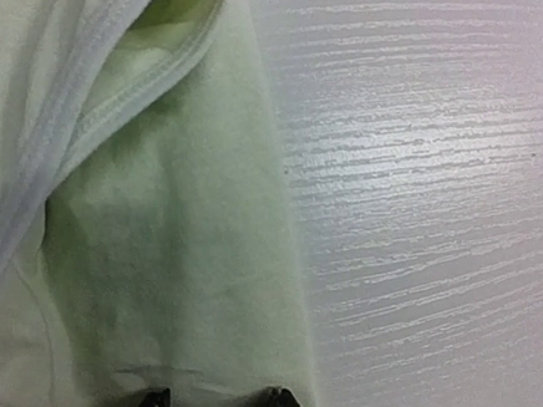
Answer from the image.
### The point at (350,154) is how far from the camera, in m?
I'd estimate 0.106 m.

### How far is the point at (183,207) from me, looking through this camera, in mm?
I'd say 104 mm.

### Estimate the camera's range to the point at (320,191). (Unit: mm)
Looks like 105 mm.

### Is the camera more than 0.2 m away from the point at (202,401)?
No

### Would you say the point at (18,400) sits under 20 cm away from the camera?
Yes

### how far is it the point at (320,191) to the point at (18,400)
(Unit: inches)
I get 4.3 in.

